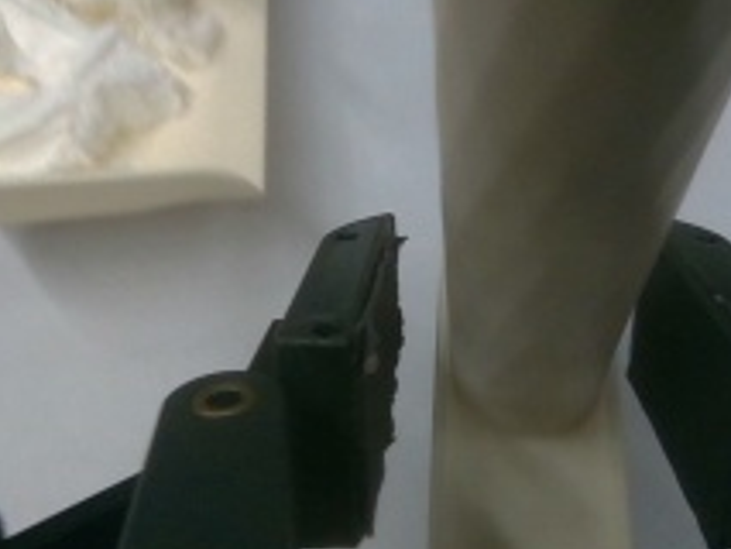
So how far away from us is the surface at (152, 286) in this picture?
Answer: Approximately 22.4 cm
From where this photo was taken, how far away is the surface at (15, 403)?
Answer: Approximately 20.9 cm
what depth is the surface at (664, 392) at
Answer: Approximately 9.0 cm
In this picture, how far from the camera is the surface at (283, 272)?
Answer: Approximately 22.2 cm
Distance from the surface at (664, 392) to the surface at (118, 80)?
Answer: Approximately 15.8 cm
